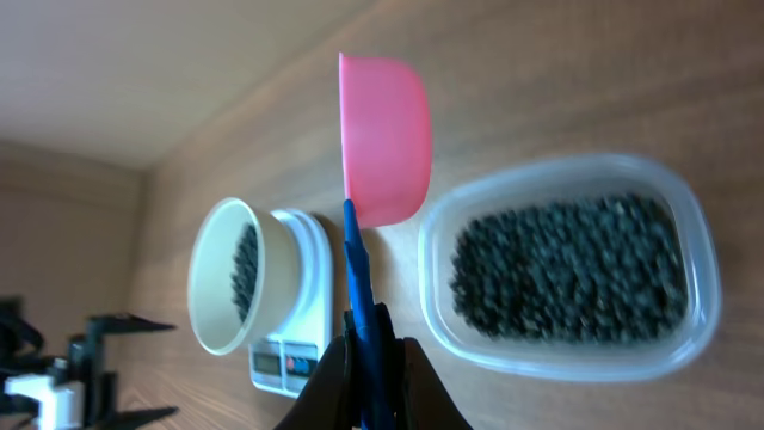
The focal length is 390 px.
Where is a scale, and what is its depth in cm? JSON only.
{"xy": [284, 356], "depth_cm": 45.7}
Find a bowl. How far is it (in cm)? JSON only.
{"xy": [595, 174], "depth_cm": 21.6}
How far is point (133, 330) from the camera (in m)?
0.433
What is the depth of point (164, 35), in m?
0.550
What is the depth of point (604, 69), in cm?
28.1
